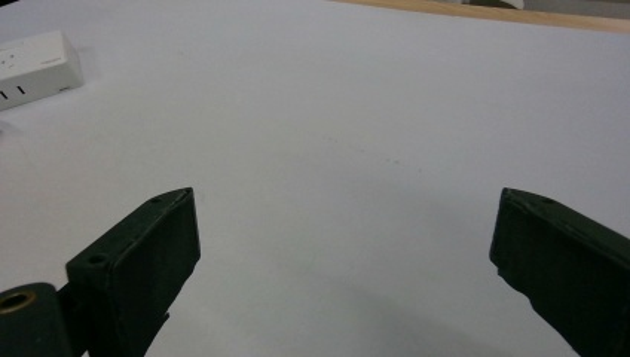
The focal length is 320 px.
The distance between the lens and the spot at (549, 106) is 22cm.
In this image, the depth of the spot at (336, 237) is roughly 16cm.
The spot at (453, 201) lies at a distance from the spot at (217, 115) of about 17cm.
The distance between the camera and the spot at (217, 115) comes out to 24cm.
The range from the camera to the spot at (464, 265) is 15cm.
